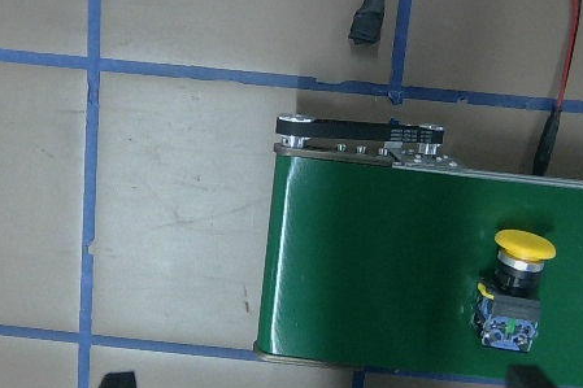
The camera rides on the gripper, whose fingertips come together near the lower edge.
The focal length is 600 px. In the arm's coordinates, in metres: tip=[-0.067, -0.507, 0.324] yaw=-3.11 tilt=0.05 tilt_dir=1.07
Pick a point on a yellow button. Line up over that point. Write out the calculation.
Yellow button: at (527, 247)
Spot straight below the gripper: (300, 189)
Gap right in the picture ~ 0.150 m
Gap up in the picture ~ -0.038 m
Picture right, in the arm's axes = (cos(yaw), sin(yaw)) = (cos(-3.11), sin(-3.11)) = (-1.000, -0.032)
Picture up, in the arm's axes = (-sin(yaw), cos(yaw)) = (0.032, -1.000)
Move = gap right * picture right + gap up * picture up = 0.150 * (-1.000, -0.032) + (-0.038) * (0.032, -1.000) = (-0.151, 0.033) m
Target = tip + move = (-0.067, -0.507) + (-0.151, 0.033) = (-0.218, -0.474) m
Distance to move = sqrt((-0.151)**2 + 0.033**2) = 0.155 m
Lined up to begin with (within 0.02 m)? 0.155 >= 0.02, so no
